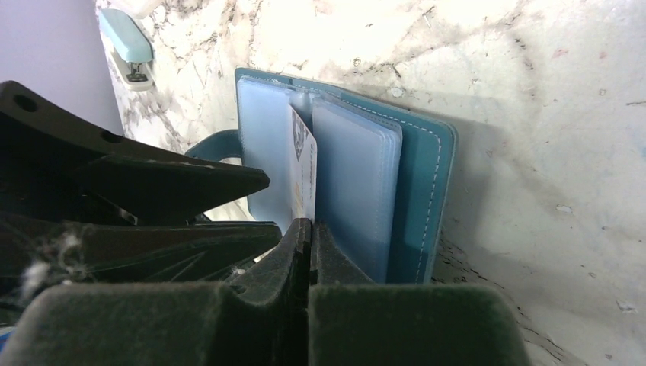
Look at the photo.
Q: How far should I advance the hand so its fingertips are level with the small pale-blue stapler? Roughly is fine.
A: about 24 cm
Q: Is the card holder located at 429,136 sitting left or right of the fingertips?
A: right
Q: Determine the left-right offset of the small pale-blue stapler from the fingertips. Roughly is fine.
A: left 19 cm
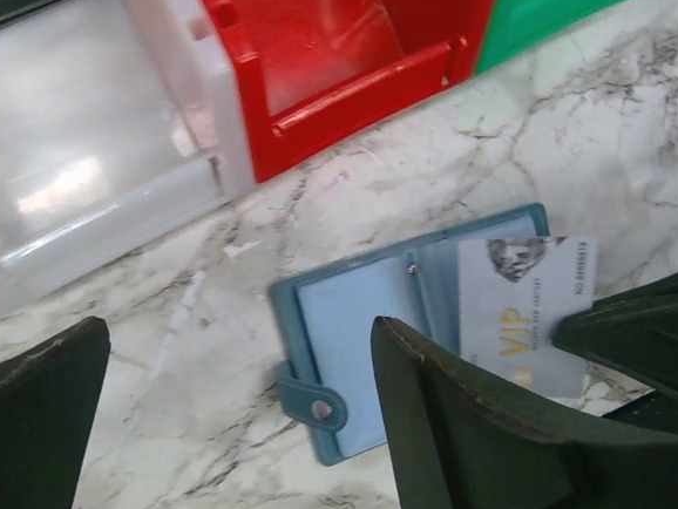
Q: How far should I advance the hand so its fingertips are level with the card holder located at 398,280? Roughly is fine.
A: about 8 cm
Q: Is the card holder located at 398,280 sitting left or right of the fingertips?
A: right
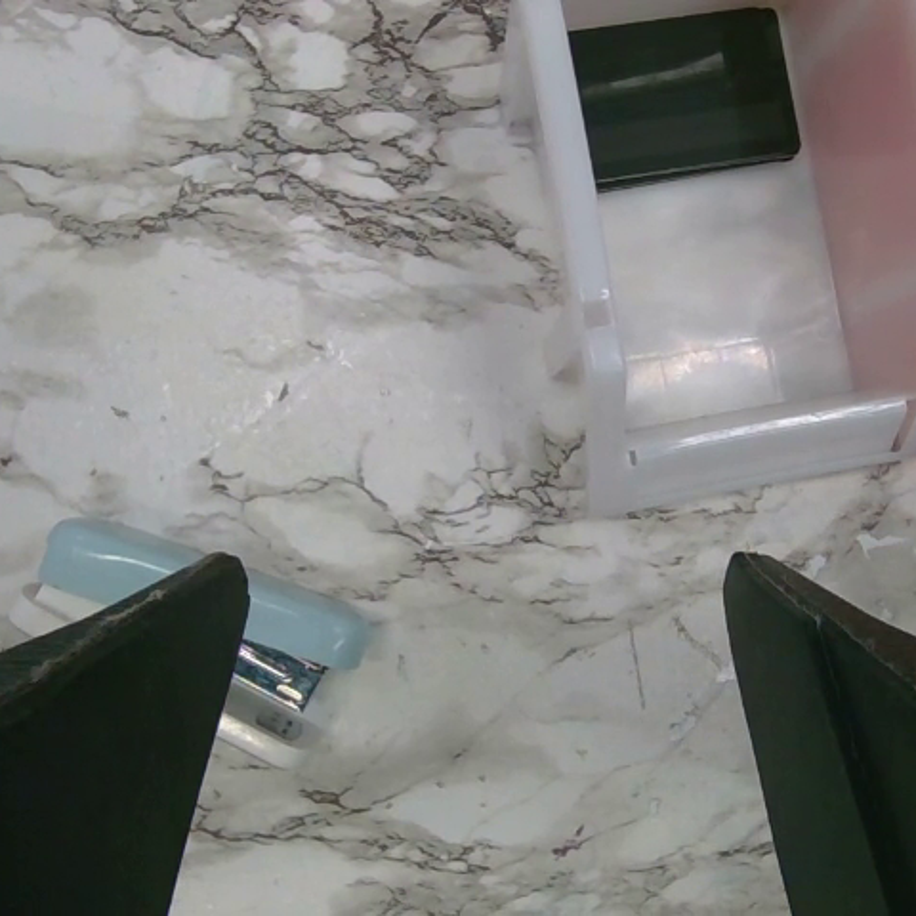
Q: How far should I advance the hand so its fingertips are level with the white bin located at 787,291? Roughly is fine.
A: about 16 cm
Q: Is the white bin located at 787,291 sitting left or right of the fingertips?
A: right
